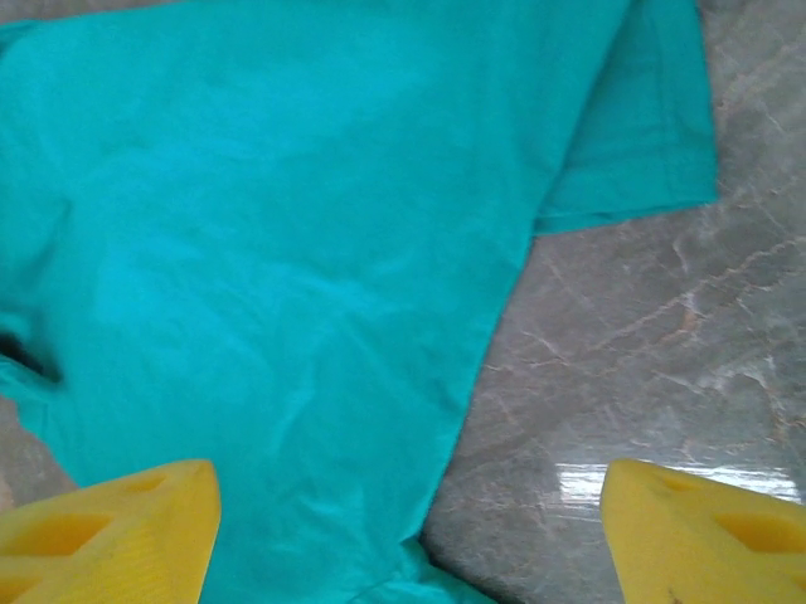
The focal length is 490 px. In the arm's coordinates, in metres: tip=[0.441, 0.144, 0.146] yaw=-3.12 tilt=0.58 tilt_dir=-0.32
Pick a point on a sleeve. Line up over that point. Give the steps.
Sleeve: at (642, 125)
Going straight down, the gripper lands at: (571, 316)
Error right in the image ≈ 0.019 m
Error up in the image ≈ 0.071 m
Image right, in the arm's axes = (cos(yaw), sin(yaw)) = (cos(-3.12), sin(-3.12)) = (-1.000, -0.022)
Image up, in the arm's axes = (-sin(yaw), cos(yaw)) = (0.022, -1.000)
Move = error right × image right + error up × image up = 0.019 × (-1.000, -0.022) + 0.071 × (0.022, -1.000) = (-0.017, -0.071) m
Goal = tip + move = (0.441, 0.144) + (-0.017, -0.071) = (0.424, 0.073) m
Distance to move = √((-0.017)² + (-0.071)²) = 0.073 m
Already lined up (within 0.02 m)? 0.073 ≥ 0.02, so no
